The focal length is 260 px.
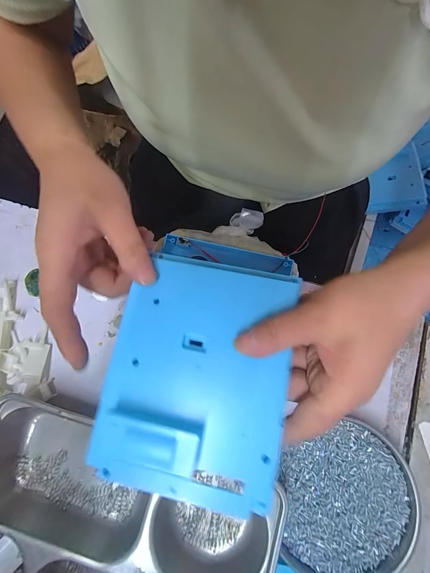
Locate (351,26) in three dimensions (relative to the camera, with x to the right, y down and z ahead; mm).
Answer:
(75, -142, 142)

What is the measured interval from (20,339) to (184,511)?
252mm

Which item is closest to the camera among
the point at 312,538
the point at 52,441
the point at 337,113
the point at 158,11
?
the point at 158,11

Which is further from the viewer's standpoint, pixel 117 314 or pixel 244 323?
pixel 117 314

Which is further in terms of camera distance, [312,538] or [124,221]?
[312,538]

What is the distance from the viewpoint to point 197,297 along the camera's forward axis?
197 millimetres

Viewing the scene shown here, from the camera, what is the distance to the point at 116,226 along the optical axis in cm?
17.7

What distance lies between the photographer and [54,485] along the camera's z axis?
0.262 m

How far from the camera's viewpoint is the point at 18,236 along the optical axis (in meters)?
0.320

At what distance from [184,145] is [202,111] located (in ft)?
0.129

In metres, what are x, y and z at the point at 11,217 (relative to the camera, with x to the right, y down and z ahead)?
(-0.254, -0.086, 0.324)

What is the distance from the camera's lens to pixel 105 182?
179 millimetres

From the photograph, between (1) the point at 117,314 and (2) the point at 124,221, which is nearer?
(2) the point at 124,221

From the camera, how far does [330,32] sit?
5.74 inches

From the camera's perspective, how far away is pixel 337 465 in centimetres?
25.6

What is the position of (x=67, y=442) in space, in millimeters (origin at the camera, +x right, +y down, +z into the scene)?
(-154, 162, 272)

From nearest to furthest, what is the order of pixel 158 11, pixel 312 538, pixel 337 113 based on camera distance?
1. pixel 158 11
2. pixel 337 113
3. pixel 312 538

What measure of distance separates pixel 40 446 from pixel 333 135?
0.396m

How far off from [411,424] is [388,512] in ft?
0.270

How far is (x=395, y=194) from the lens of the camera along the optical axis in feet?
1.840

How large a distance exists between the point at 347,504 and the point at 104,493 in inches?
9.26

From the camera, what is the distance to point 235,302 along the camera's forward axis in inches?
7.68
